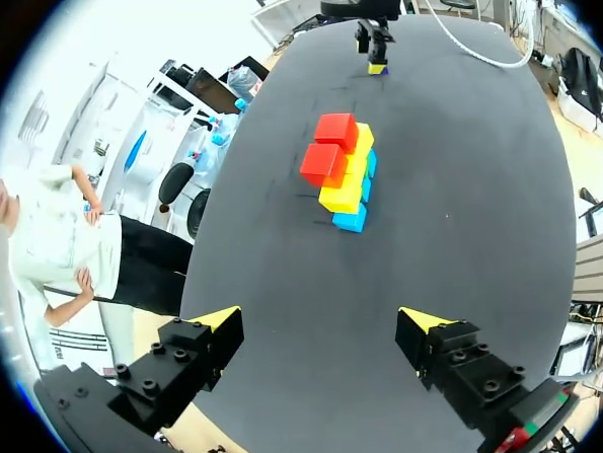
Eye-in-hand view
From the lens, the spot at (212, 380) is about 7 cm away.
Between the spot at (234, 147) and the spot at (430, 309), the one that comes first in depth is the spot at (430, 309).
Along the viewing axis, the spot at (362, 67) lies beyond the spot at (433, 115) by 9 cm.
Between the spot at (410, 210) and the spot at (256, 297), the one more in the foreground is the spot at (410, 210).
